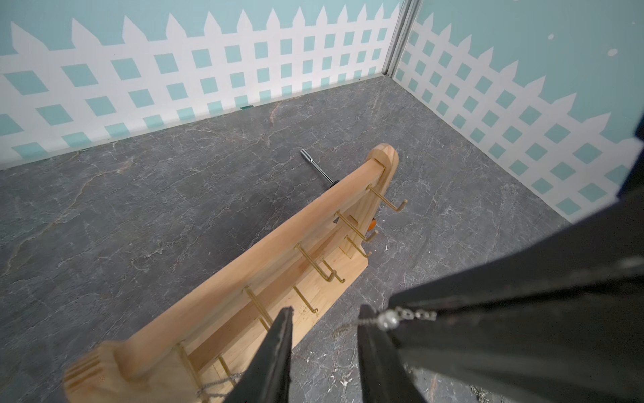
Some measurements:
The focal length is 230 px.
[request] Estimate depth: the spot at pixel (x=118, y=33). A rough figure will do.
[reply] approximately 345 mm
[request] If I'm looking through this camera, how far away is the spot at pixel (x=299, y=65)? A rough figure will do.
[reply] approximately 562 mm
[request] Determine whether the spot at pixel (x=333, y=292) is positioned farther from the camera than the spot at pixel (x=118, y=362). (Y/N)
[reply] Y
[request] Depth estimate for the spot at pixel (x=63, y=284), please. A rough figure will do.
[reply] approximately 267 mm
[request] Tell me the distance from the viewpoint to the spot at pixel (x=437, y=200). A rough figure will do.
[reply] approximately 433 mm
